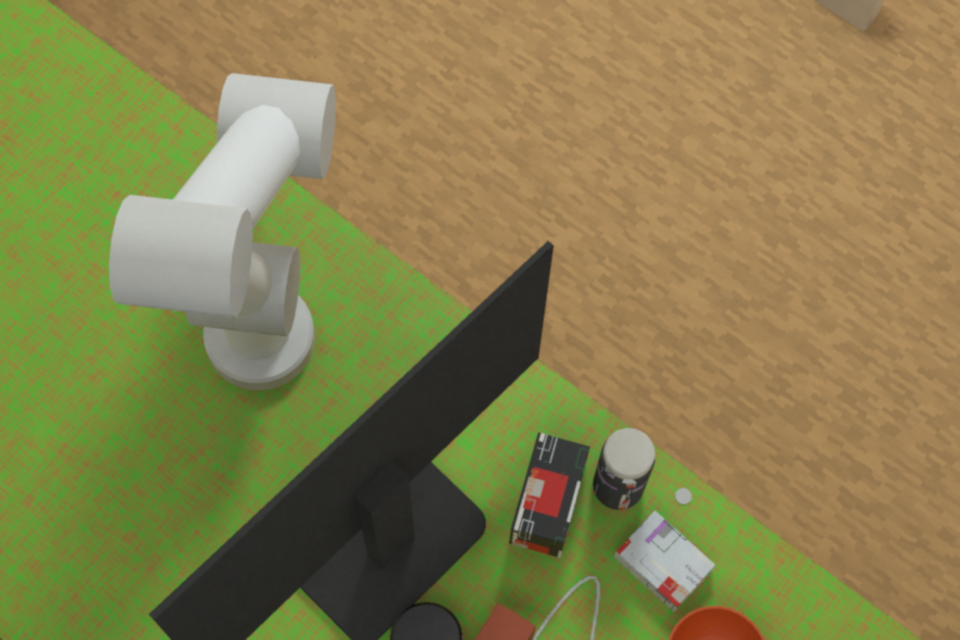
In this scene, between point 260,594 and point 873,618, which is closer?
point 260,594

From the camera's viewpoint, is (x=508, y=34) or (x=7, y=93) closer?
(x=7, y=93)

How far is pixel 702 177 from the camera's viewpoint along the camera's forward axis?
2.976 metres

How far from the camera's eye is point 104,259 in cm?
211.2

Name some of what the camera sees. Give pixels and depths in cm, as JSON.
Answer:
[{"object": "jar", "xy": [623, 469], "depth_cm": 186.8}, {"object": "box", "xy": [548, 495], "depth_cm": 192.7}]

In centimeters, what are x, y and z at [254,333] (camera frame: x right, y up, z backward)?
(-26.8, -1.6, -194.5)

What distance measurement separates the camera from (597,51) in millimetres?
3070

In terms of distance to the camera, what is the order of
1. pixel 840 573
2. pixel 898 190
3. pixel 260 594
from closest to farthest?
1. pixel 260 594
2. pixel 840 573
3. pixel 898 190

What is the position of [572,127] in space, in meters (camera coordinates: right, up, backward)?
(0.170, 0.354, -3.010)

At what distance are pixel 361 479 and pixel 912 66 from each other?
5.844 ft

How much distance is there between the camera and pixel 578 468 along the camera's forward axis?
6.365ft

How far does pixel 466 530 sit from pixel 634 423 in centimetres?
87.4

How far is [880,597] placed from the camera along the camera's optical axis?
8.844ft

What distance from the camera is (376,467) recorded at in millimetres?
1704

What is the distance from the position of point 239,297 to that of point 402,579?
524 millimetres

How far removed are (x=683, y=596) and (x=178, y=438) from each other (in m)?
0.646

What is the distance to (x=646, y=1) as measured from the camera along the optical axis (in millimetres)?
3112

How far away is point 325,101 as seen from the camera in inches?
69.59
